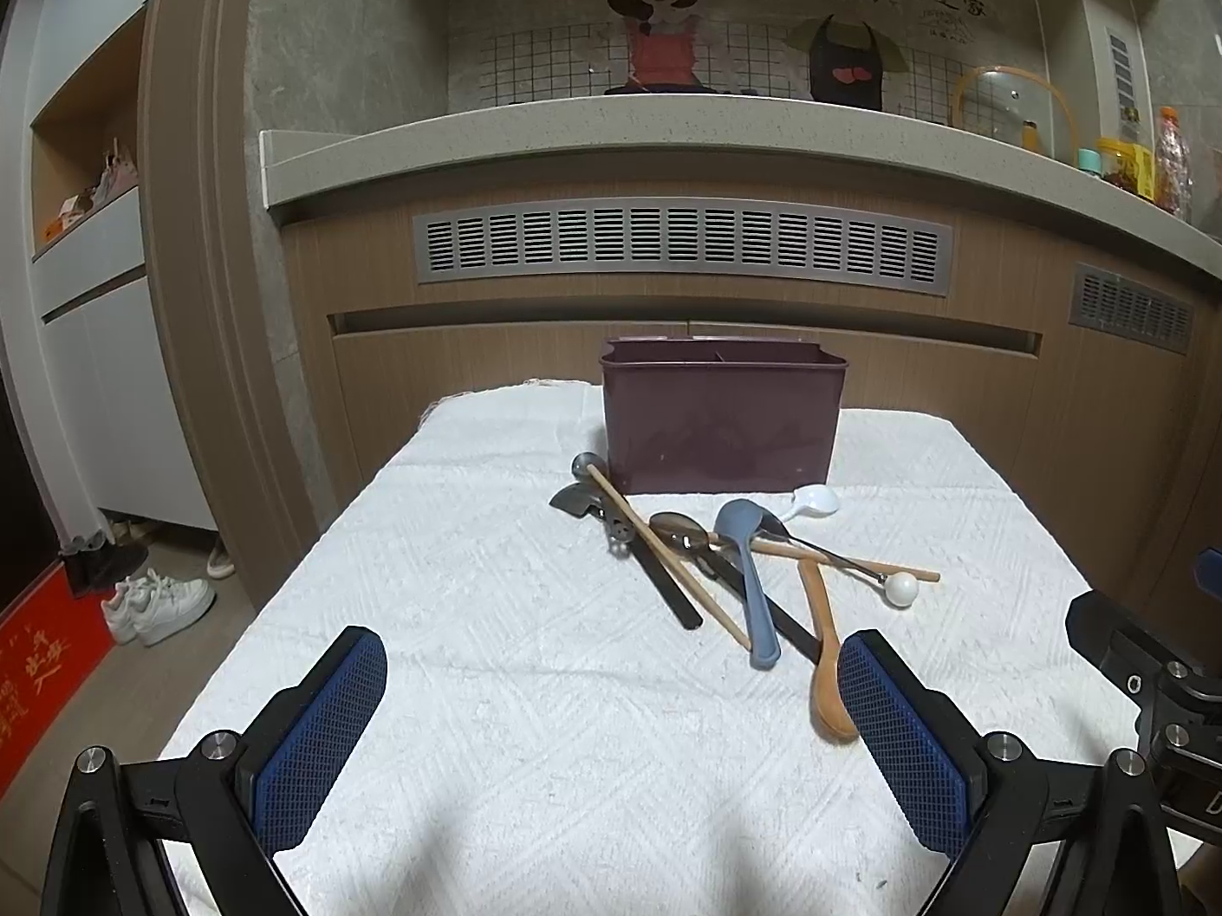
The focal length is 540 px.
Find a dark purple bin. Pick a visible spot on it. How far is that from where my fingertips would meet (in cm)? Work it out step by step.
Where the fingertips would meet: pixel (611, 611), depth ≈ 13.1 cm
Dark purple bin: pixel (706, 412), depth ≈ 38.7 cm
Forward = object depth − fingertip depth = 38.7 − 13.1 = 25.6 cm
Right of the fingertips ≈ 7.0 cm
Down from the fingertips ≈ -7.9 cm
Straight-line distance = √(forward² + right² + down²) = √(25.6² + 7.0² + (-7.9)²) = 27.7 cm
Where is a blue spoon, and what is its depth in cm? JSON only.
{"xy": [740, 516], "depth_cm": 35.5}
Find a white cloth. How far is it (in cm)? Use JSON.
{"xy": [572, 771], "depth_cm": 21.2}
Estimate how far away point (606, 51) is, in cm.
83.9
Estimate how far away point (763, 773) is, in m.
0.205
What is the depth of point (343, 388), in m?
0.635
